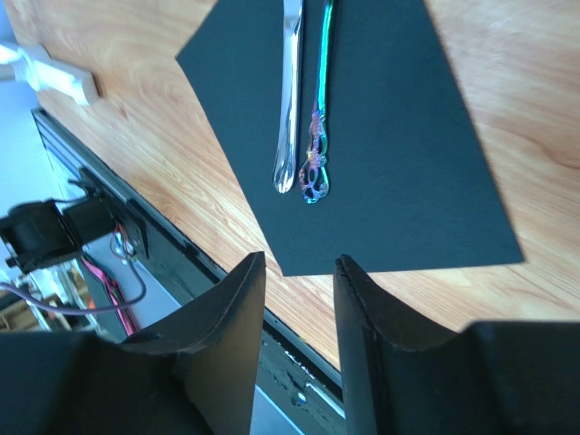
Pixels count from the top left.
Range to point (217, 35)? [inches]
Point (217, 35) sits about 10.5 inches away.

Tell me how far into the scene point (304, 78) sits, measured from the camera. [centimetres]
About 22.6 centimetres.

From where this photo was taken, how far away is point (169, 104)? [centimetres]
Close to 35.7 centimetres.

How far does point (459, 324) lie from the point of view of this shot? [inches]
Close to 8.7 inches.

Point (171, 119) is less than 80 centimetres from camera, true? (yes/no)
Yes

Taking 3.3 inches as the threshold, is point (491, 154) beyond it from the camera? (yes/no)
Yes

